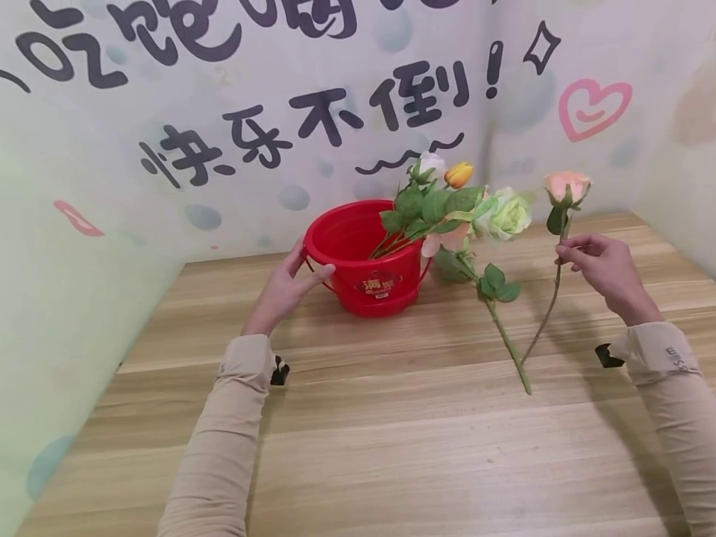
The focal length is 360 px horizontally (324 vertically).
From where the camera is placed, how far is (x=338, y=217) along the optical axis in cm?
60.5

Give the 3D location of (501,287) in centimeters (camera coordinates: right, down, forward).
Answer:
(25.3, 3.7, 60.8)

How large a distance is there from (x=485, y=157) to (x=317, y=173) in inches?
12.42

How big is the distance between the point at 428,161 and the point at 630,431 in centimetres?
49.5

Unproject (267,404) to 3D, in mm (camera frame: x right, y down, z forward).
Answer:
(-126, 212, 518)

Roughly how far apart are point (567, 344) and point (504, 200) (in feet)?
0.923

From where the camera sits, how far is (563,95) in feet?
1.923

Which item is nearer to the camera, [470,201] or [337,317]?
[470,201]

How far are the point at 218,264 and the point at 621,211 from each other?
3.017 feet

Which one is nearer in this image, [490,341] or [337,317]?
[490,341]

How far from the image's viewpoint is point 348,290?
56.2 centimetres

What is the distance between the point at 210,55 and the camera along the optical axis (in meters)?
0.523

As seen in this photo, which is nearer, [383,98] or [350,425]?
[350,425]

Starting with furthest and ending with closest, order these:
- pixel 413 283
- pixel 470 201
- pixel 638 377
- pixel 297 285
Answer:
pixel 413 283 → pixel 297 285 → pixel 470 201 → pixel 638 377

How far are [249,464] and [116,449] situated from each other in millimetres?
227

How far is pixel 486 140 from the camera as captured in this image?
625 mm

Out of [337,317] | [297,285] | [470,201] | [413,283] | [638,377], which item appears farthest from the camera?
[337,317]

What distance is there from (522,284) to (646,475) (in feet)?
1.104

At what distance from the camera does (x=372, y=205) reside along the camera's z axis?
2.054 ft

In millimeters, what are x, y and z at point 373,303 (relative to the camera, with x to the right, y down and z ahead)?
(26, 62, 571)

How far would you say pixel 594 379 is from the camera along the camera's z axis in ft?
1.499

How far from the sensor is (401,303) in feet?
1.901

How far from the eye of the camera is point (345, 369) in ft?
1.774
